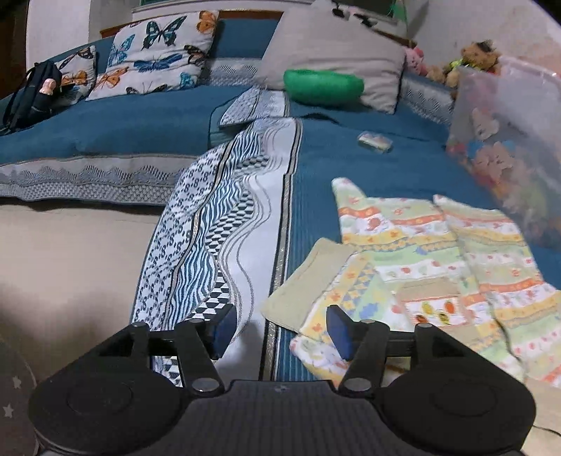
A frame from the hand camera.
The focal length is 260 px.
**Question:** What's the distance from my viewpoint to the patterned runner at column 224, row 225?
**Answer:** about 10.2 in

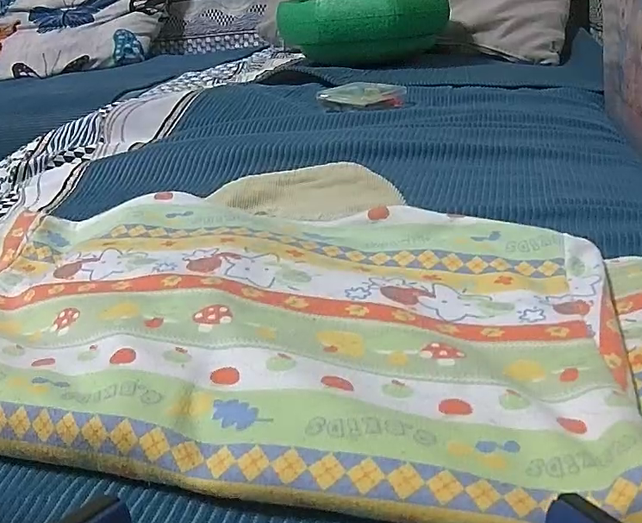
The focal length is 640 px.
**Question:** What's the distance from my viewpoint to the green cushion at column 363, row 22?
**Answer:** about 33.1 in

